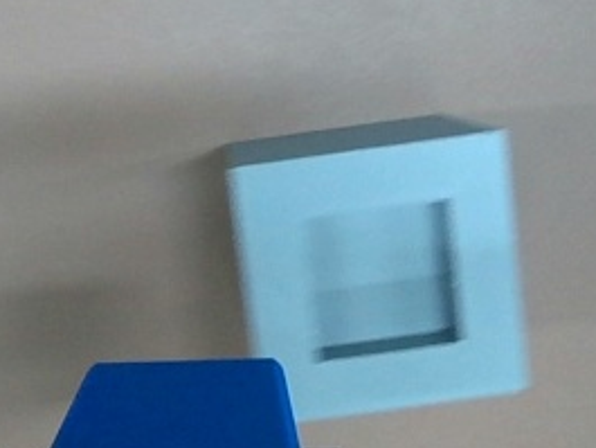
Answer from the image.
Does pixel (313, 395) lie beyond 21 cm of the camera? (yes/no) yes
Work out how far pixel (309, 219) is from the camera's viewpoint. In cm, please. 28.7
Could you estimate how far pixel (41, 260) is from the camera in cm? 35.7
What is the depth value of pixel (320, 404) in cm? 29.6
